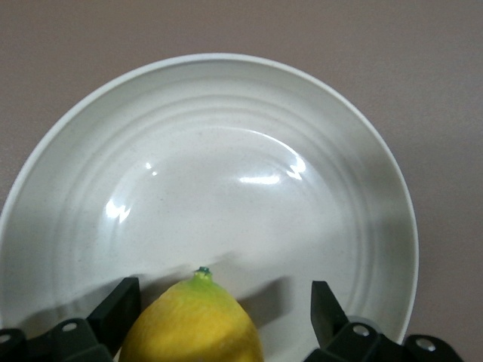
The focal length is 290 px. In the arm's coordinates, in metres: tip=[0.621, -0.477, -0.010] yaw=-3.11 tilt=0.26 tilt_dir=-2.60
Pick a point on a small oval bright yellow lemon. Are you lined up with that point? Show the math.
Small oval bright yellow lemon: pixel (192, 320)
Spot straight below the gripper: (225, 294)
Gap right in the picture: about -0.020 m
Gap up in the picture: about 0.008 m (as if seen from straight overhead; perspective puts the point's pixel below the landing spot)
Picture right, in the arm's axes = (cos(yaw), sin(yaw)) = (cos(-3.11), sin(-3.11)) = (-1.000, -0.032)
Picture up, in the arm's axes = (-sin(yaw), cos(yaw)) = (0.032, -1.000)
Move = gap right * picture right + gap up * picture up = -0.020 * (-1.000, -0.032) + 0.008 * (0.032, -1.000) = (0.020, -0.007) m
Target = tip + move = (0.621, -0.477) + (0.020, -0.007) = (0.641, -0.484) m
Distance to move = sqrt(0.020^2 + (-0.007)^2) = 0.021 m
Lined up (within 0.02 m)? 0.021 >= 0.02, so no
